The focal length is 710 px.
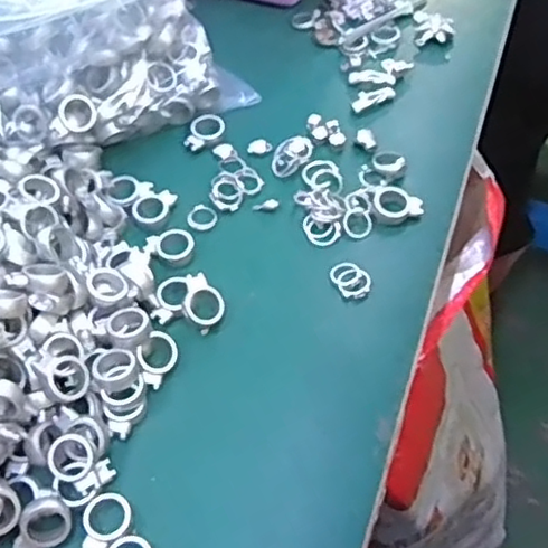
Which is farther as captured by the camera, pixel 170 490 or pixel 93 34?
pixel 93 34

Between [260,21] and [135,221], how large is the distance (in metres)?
0.234

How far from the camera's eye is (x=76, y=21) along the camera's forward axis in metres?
0.517

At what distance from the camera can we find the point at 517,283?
1.242m

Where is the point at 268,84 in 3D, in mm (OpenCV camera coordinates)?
(-5, -152, 583)

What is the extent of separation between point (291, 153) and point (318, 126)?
3.1 cm

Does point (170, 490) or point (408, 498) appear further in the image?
point (408, 498)

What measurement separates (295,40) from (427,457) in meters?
0.364

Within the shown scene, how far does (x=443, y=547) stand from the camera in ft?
2.317

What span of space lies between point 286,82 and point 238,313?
0.222 metres

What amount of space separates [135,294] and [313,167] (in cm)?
16.7

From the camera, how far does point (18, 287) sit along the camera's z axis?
393 millimetres

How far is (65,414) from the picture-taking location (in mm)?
396

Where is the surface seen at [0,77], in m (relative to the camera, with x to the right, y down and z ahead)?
(-0.200, -0.142, 0.517)

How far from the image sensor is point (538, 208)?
1156 mm

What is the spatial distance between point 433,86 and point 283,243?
192mm

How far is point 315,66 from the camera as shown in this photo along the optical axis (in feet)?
1.937

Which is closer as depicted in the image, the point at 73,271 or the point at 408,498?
the point at 73,271

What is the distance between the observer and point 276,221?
49.7 cm

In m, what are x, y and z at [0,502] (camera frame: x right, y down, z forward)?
(-0.146, 0.122, 0.363)

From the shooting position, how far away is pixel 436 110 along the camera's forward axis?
0.554m
